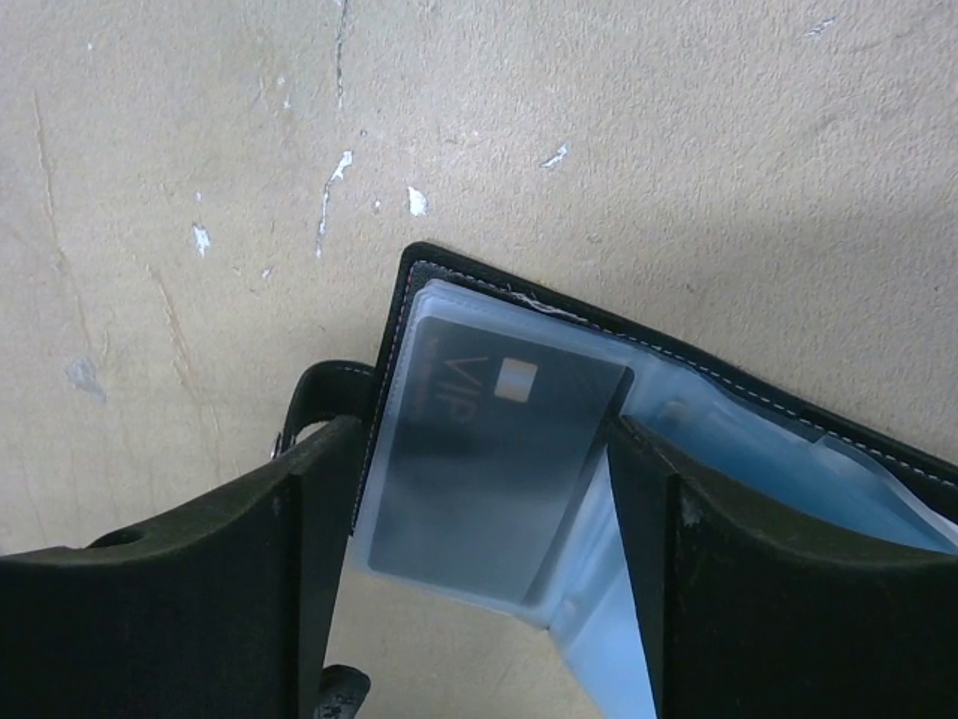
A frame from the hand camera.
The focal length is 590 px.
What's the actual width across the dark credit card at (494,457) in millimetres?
52mm
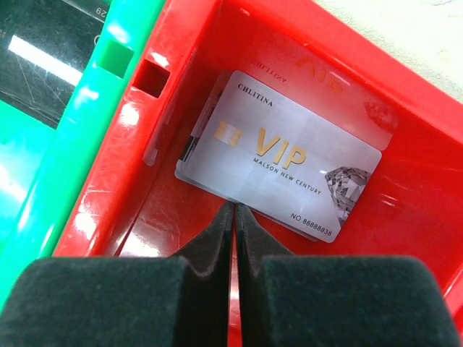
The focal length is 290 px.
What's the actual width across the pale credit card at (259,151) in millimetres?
54mm
